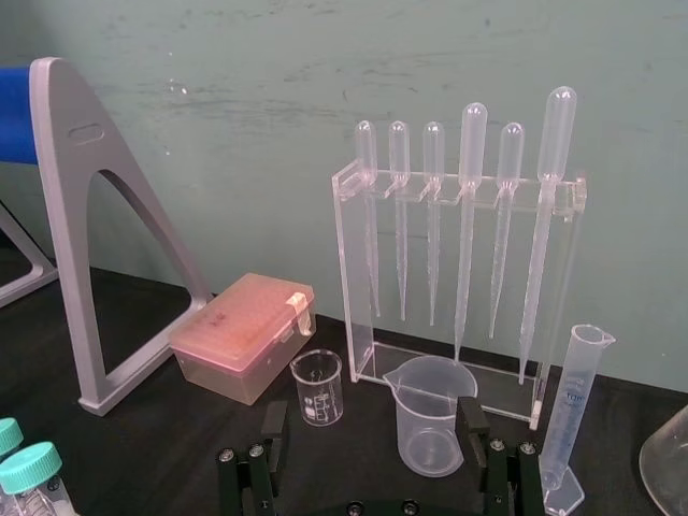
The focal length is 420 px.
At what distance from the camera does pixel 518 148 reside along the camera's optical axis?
0.251 m

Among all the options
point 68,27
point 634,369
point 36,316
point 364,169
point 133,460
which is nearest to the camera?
point 364,169

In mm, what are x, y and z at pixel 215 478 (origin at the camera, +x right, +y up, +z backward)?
(-98, -158, -309)

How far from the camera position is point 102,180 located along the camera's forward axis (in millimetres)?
936

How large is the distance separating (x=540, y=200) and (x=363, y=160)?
4.71 inches

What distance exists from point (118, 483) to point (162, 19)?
666 mm

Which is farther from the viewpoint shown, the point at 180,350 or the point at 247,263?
the point at 247,263

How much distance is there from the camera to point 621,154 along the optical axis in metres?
0.490

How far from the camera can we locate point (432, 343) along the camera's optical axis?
420 millimetres

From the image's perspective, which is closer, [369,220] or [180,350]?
[369,220]

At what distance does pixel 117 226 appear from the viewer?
3.291 feet

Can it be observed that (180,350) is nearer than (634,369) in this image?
Yes

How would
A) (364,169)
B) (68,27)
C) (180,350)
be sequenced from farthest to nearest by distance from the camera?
(68,27)
(180,350)
(364,169)

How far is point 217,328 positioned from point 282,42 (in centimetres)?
43.8

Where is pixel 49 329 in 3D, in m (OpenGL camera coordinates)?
(-0.344, -0.075, -0.483)

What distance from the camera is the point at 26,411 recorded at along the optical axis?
0.379 m

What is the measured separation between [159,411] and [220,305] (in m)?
0.105

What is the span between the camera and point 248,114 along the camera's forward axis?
2.246ft

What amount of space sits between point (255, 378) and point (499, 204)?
0.787 feet

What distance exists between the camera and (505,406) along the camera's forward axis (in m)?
0.338

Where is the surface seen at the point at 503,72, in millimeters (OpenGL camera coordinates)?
(186, 231, -504)

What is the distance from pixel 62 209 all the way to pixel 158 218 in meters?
0.088

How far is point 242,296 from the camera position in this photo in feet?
1.360
